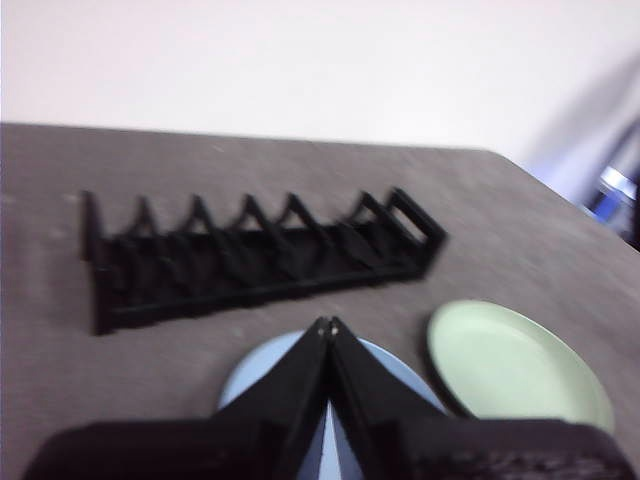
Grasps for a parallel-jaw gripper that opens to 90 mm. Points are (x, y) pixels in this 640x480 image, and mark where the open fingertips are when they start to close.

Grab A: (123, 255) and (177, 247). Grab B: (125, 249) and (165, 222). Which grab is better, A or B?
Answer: B

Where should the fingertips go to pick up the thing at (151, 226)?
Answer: [[116, 234], [170, 230]]

